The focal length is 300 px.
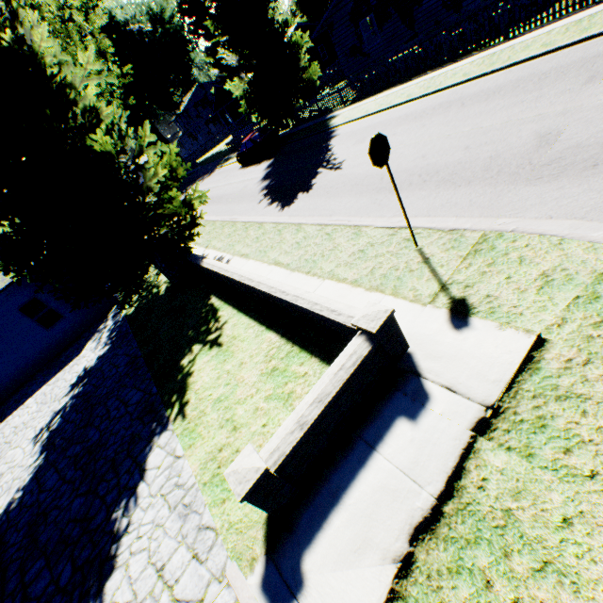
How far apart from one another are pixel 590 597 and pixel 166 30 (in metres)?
55.7

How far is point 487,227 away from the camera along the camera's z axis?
550 centimetres

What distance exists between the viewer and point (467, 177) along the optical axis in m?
7.15

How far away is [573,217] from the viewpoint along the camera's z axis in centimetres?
481

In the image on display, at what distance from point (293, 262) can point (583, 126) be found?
6.95 metres

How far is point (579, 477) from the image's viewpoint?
2711 mm

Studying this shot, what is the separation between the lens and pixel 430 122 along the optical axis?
10836mm

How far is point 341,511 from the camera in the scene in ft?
11.5

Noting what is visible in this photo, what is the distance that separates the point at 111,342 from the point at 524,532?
12998mm

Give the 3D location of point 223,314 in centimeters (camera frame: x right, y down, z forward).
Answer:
(-222, 36, 861)

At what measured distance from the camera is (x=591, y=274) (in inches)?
155

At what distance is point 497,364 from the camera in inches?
148

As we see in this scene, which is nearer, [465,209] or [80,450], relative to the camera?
[465,209]

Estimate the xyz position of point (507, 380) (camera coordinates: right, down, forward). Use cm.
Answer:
(244, 93, 357)

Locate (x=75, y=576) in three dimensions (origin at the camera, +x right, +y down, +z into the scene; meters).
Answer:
(-3.66, 4.45, 4.89)

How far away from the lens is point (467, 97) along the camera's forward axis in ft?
35.0

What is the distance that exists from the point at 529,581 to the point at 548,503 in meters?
0.64

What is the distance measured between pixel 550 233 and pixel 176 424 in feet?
24.9

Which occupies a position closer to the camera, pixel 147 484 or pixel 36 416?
pixel 147 484

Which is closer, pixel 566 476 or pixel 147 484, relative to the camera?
pixel 566 476

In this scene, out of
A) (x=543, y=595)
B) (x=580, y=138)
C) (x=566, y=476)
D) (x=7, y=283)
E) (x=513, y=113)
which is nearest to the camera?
(x=543, y=595)

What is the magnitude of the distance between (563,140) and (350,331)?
6.23 metres

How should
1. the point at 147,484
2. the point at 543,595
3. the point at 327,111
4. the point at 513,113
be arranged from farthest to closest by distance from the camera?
the point at 327,111 → the point at 513,113 → the point at 147,484 → the point at 543,595
